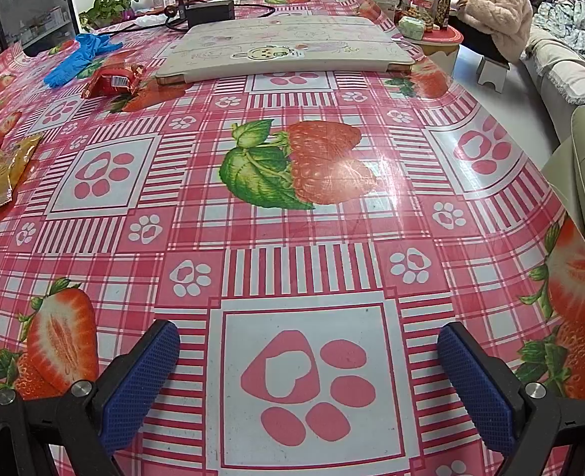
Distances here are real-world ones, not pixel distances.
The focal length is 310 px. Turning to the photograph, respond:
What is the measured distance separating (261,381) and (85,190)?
15.7 cm

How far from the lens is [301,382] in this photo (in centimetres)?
10.2

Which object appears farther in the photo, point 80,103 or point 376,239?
point 80,103

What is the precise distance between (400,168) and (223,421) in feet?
0.498

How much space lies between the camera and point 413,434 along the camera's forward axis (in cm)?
8.7

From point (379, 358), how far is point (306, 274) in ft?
0.150

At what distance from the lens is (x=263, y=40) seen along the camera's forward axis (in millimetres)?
276

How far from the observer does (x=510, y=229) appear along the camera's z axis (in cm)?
13.0

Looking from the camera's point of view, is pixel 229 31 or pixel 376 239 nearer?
pixel 376 239

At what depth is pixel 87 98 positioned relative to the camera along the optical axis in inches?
8.89

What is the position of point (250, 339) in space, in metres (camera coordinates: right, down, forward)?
(-0.016, 0.038, 0.112)

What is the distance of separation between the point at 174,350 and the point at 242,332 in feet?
0.090

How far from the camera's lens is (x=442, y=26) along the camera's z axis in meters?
1.052

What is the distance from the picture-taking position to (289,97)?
0.710 ft

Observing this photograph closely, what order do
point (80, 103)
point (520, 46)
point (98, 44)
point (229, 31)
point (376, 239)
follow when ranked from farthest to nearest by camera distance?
point (520, 46), point (98, 44), point (229, 31), point (80, 103), point (376, 239)

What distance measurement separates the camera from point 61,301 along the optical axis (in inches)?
4.71

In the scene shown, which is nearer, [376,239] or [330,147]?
[376,239]

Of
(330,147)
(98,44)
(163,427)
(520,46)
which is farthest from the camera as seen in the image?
(520,46)

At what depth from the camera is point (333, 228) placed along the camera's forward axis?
142mm

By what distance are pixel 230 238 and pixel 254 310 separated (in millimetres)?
37

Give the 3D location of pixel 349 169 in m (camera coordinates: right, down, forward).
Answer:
(0.031, -0.037, 0.164)

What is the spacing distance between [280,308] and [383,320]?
0.133ft

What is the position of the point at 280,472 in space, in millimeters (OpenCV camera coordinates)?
(-5, 79, 82)
